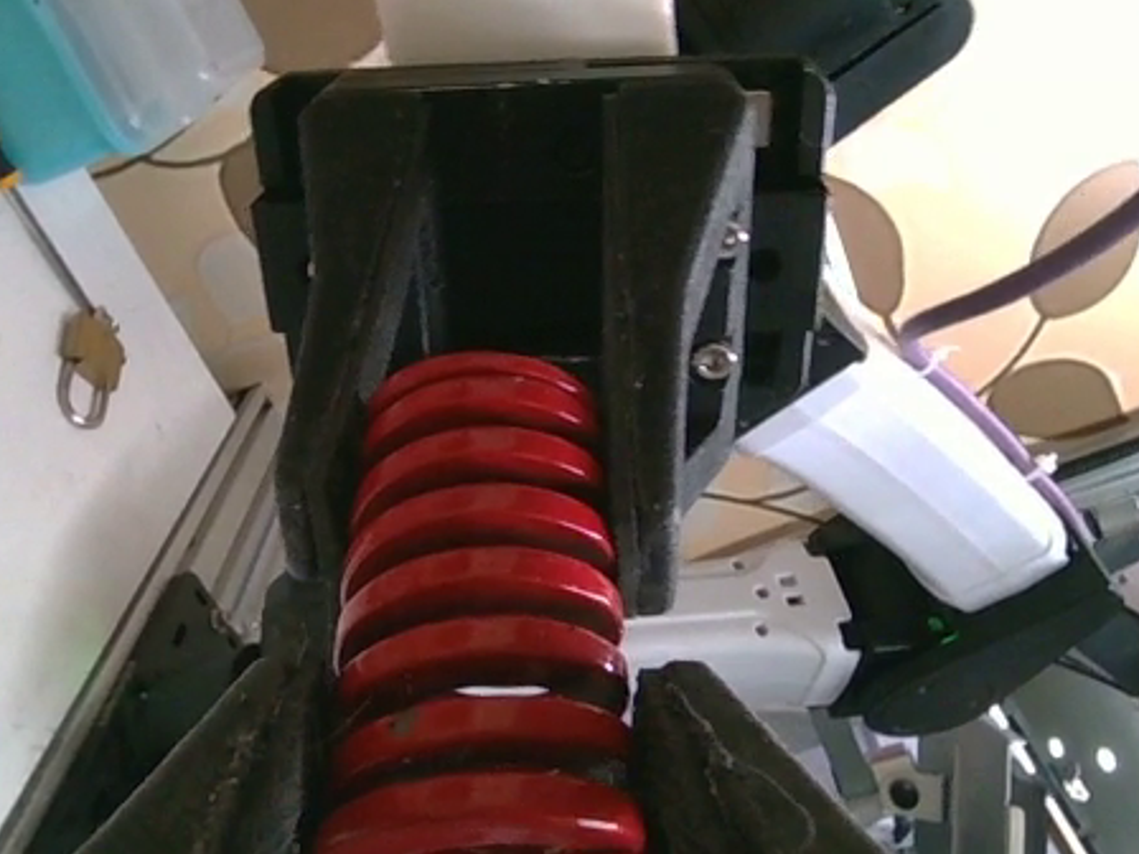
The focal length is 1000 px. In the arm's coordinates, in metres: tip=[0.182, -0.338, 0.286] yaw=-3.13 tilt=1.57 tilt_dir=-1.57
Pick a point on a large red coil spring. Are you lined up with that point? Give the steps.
Large red coil spring: at (484, 814)
Where the gripper would land if lowered vertically: (493, 716)
Gap right in the picture ≈ -0.006 m
Gap up in the picture ≈ -0.018 m
Picture right, in the arm's axes = (cos(yaw), sin(yaw)) = (cos(-3.13), sin(-3.13)) = (-1.000, -0.012)
Picture up, in the arm's axes = (-sin(yaw), cos(yaw)) = (0.012, -1.000)
Move = gap right * picture right + gap up * picture up = -0.006 * (-1.000, -0.012) + (-0.018) * (0.012, -1.000) = (0.006, 0.018) m
Goal = tip + move = (0.182, -0.338) + (0.006, 0.018) = (0.188, -0.320) m
Length of the move = sqrt(0.006^2 + 0.018^2) = 0.019 m
Lined up (within 0.02 m)? 0.019 < 0.02, so yes
